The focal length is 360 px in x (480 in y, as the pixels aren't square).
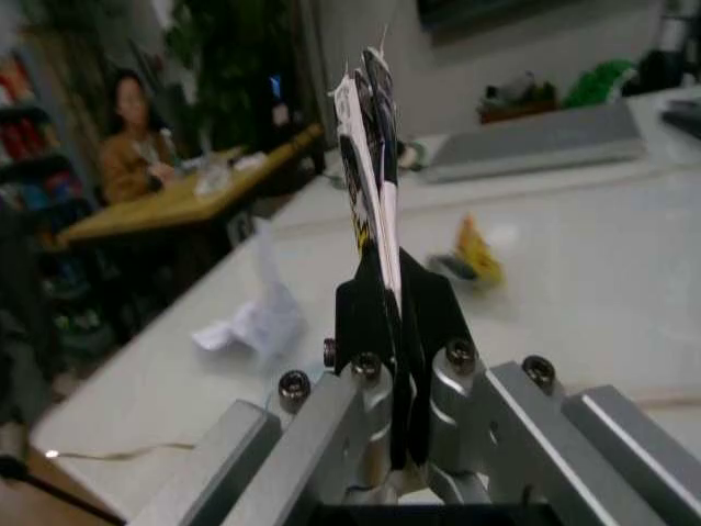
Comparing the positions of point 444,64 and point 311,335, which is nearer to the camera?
point 311,335

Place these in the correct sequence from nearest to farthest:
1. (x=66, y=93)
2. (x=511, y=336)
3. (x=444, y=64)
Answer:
(x=511, y=336) → (x=444, y=64) → (x=66, y=93)

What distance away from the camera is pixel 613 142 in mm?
473

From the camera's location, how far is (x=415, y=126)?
2536 millimetres

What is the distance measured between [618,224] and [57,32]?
157.84 inches

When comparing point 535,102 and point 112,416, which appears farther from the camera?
point 535,102

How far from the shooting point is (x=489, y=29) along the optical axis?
6.908 feet

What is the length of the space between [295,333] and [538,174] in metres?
0.383

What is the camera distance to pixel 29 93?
215.1 centimetres

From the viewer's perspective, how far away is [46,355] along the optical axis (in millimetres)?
2065

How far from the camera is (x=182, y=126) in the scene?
277.6cm

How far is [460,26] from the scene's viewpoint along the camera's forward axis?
217.4 centimetres

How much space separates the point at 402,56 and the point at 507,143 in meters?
2.016

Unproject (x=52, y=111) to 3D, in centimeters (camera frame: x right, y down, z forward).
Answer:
(-188.6, -71.7, 221.7)

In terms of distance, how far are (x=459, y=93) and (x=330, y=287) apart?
7.158ft

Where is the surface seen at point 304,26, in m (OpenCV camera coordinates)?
(-0.327, -1.265, 2.540)

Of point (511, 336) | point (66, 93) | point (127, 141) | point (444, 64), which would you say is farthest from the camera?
point (66, 93)

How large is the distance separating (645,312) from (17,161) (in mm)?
2999

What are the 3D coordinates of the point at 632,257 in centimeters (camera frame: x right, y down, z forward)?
(25.7, -0.4, 32.2)

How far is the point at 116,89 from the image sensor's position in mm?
1846

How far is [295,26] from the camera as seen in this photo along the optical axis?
7.874 feet

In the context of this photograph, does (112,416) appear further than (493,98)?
No

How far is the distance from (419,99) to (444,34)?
33.8 cm
